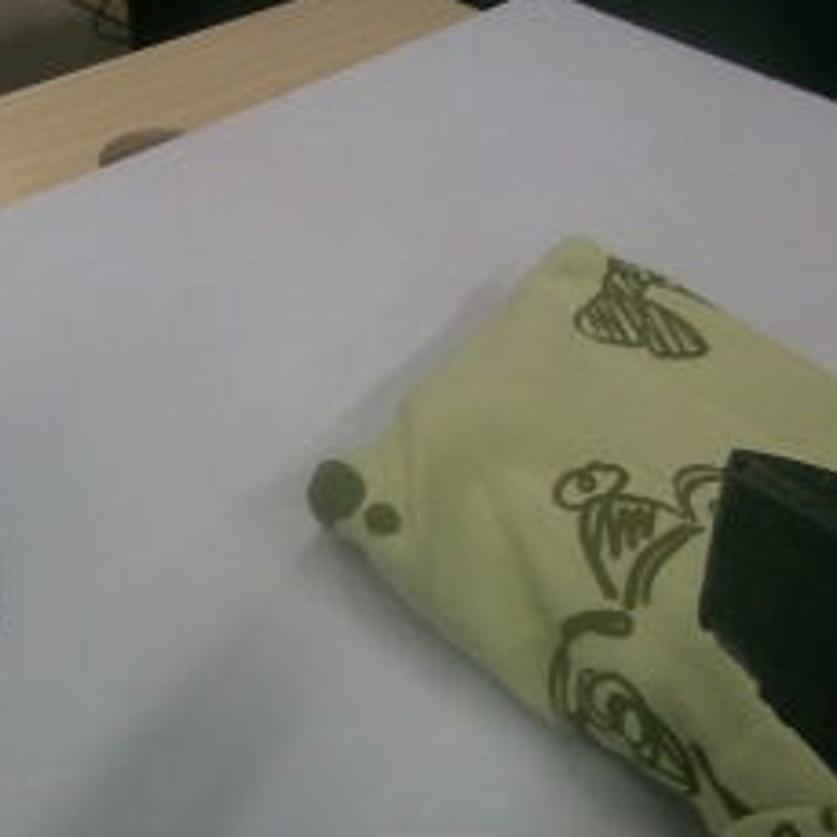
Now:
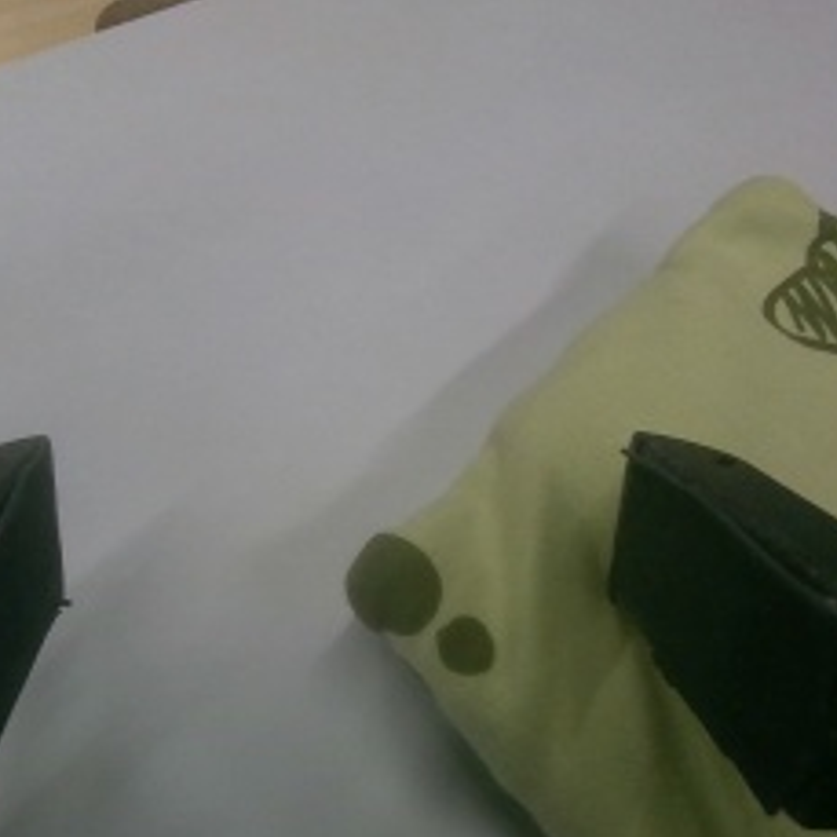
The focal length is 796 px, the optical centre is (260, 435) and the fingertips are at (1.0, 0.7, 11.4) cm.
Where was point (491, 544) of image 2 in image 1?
[397, 464]
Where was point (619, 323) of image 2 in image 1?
[477, 336]
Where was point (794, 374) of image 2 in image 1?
[594, 360]
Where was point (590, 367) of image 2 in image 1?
[457, 362]
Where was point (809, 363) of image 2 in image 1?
[603, 352]
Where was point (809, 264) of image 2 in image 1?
[603, 290]
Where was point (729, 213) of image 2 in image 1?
[552, 263]
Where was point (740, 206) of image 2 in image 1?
[559, 258]
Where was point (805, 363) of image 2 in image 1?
[601, 353]
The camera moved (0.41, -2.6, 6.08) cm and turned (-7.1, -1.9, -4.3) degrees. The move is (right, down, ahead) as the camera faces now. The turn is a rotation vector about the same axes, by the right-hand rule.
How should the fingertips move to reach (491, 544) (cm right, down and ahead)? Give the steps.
Same point in image 1: (397, 464)
Lens distortion: small
Without the rotation = (397, 464) rotated by (7.1, 1.9, 4.3) degrees = (426, 376)
Parallax in y = 376 - 544 = -168 px
Pixels from centre = 376 - 435 = -59 px
Depth = (focal length * move down - pixels from centre * move ahead) / parallax = (796 * (-2.6) - (-59) * 6.08) / (-168) = (-2069.6 - (-358.72)) / (-168) = -1710.88 / (-168) = 10.2 cm
Right of the camera = (x - centre x) * depth / focal length = (491 - 260) * 10.2 / 796 = 3.0 cm
Down from the camera = (y - centre y) * depth / focal length = (544 - 435) * 10.2 / 796 = 1.4 cm
From the fingertips = (right, down, depth) - fingertips = (3.0, 1.4, 10.2) - (1.0, 0.7, 11.4) = (2.0, 0.7, -1.2) cm
Is that point where the fingertips would close? maybe
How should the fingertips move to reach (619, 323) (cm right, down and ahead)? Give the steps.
Same point in image 1: (477, 336)
Lens distortion: small
Without the rotation = (477, 336) rotated by (7.1, 1.9, 4.3) degrees = (522, 251)
Parallax in x = 522 - 619 = -97 px
Pixels from centre = 522 - 260 = 262 px
Depth = (focal length * move right - pixels from centre * move ahead) / parallax = (796 * 0.41 - 262 * 6.08) / (-97) = (326.36 - 1592.96) / (-97) = -1266.6 / (-97) = 13.1 cm
Right of the camera = (x - centre x) * depth / focal length = (619 - 260) * 13.1 / 796 = 5.9 cm
Down from the camera = (y - centre y) * depth / focal length = (323 - 435) * 13.1 / 796 = -1.8 cm
From the fingertips = (right, down, depth) - fingertips = (5.9, -1.8, 13.1) - (1.0, 0.7, 11.4) = (4.9, -2.5, 1.7) cm
Is that point where the fingertips would close? no
